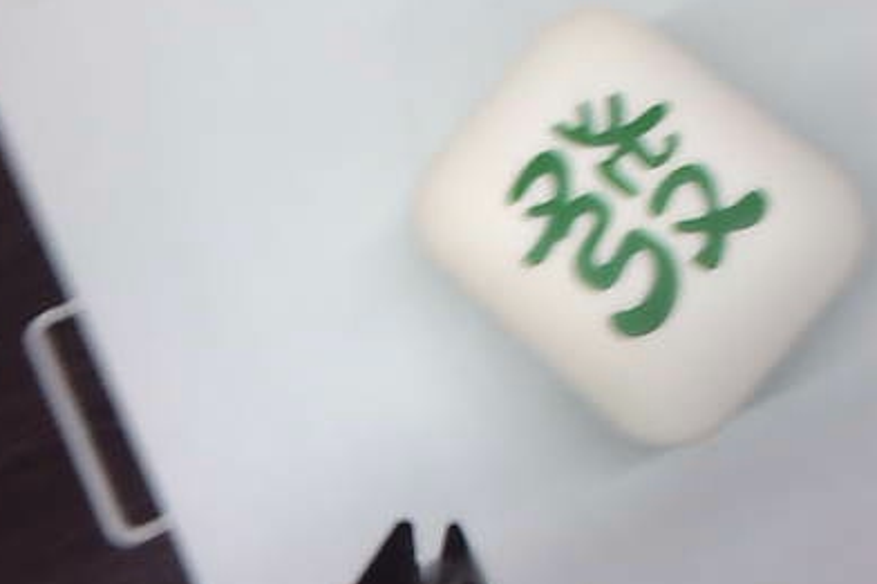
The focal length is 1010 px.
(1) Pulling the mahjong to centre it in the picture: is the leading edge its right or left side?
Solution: left
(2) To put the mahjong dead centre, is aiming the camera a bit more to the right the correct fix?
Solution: yes
